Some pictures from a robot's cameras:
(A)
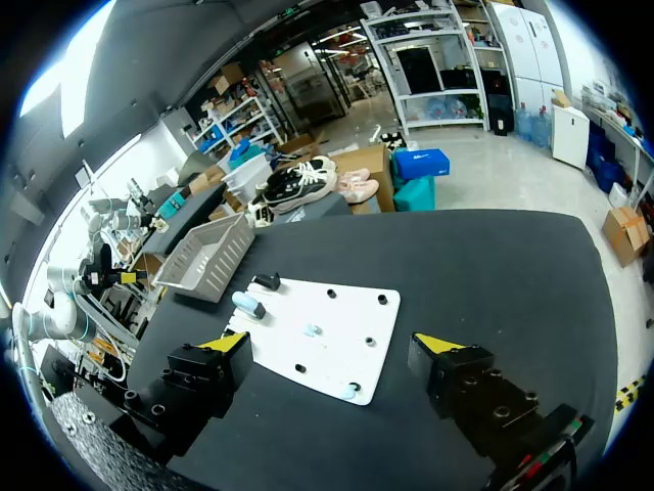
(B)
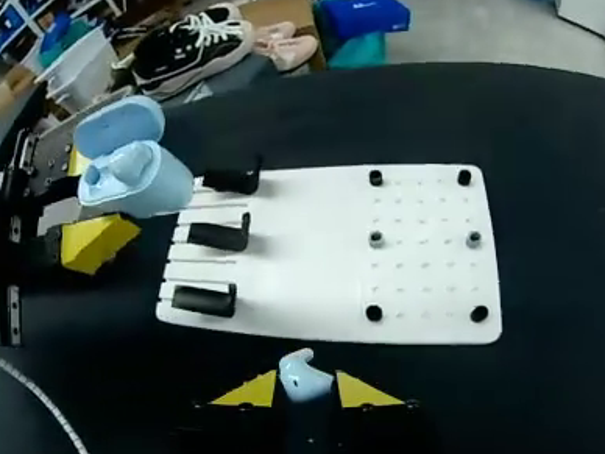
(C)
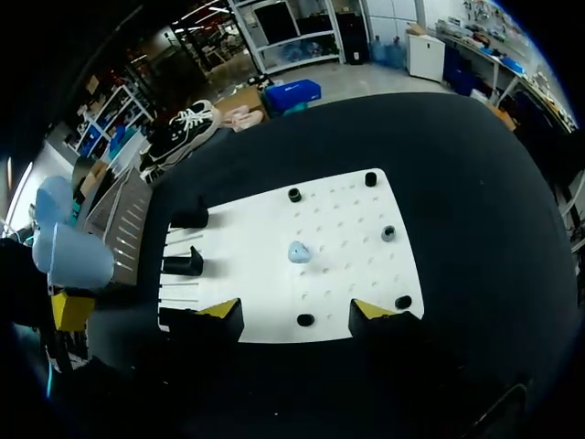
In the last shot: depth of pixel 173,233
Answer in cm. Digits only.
24.0
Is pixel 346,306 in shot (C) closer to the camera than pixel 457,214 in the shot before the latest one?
yep
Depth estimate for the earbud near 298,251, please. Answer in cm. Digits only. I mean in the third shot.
14.1
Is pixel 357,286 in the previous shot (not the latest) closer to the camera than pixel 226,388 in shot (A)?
nope
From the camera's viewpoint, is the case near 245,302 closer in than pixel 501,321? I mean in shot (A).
nope
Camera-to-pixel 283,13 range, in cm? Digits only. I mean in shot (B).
100.0
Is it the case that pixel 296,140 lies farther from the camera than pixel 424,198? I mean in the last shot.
yep
